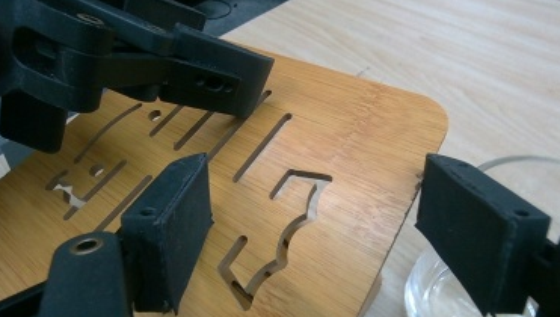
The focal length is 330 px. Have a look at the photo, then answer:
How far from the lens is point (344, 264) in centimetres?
7.8

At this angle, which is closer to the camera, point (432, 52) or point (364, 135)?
point (364, 135)

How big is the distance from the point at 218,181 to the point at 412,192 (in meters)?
0.055

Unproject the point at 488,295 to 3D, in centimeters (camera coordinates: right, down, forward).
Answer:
(4.3, 2.8, 6.6)

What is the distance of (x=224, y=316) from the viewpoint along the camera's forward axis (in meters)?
0.077

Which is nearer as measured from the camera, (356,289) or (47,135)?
(356,289)

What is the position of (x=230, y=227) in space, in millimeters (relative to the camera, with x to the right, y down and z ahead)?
(-13, 19, 89)

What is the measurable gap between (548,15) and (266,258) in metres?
0.448

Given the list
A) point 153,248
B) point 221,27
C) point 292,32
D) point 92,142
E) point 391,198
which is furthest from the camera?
point 221,27

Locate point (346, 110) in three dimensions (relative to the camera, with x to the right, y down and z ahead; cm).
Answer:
(2.1, -1.5, 10.4)

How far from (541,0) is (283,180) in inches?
18.14

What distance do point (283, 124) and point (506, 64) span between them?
29.9 cm

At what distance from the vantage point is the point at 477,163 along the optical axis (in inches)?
9.12

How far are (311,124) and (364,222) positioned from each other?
0.036m

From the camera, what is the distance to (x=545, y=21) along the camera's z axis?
347 millimetres

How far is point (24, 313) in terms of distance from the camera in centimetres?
5.5

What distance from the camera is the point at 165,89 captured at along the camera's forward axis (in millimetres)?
88

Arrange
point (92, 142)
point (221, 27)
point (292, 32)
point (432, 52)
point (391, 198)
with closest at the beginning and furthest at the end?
point (391, 198), point (92, 142), point (432, 52), point (292, 32), point (221, 27)

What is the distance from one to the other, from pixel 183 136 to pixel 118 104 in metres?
0.043

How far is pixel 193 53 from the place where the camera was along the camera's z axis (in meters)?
0.094

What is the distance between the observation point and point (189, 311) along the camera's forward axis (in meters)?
0.079

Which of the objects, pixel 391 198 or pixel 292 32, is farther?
pixel 292 32

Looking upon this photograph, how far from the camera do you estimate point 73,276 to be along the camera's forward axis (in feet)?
0.174
